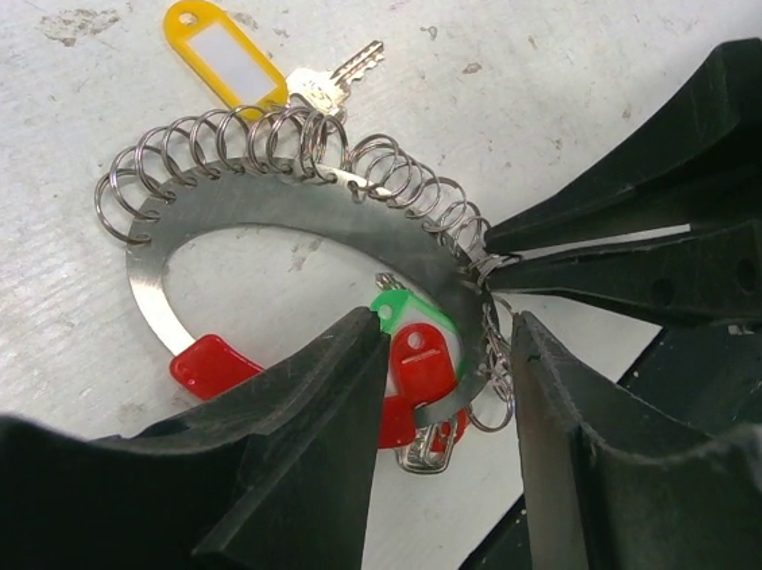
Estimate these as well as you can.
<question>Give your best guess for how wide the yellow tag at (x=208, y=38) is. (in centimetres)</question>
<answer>The physical width of the yellow tag at (x=208, y=38) comes out to 2.2 cm.</answer>
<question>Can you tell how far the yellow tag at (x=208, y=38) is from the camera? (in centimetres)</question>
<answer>In camera coordinates, the yellow tag at (x=208, y=38) has a depth of 20.0 cm.</answer>
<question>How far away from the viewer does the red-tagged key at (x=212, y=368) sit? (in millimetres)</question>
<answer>Looking through the camera, the red-tagged key at (x=212, y=368) is about 176 mm away.</answer>
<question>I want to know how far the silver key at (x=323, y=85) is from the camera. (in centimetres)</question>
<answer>The estimated depth of the silver key at (x=323, y=85) from the camera is 22.0 cm.</answer>
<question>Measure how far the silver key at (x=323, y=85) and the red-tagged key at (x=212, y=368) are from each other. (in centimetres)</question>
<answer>The estimated distance from the red-tagged key at (x=212, y=368) to the silver key at (x=323, y=85) is 11.0 cm.</answer>
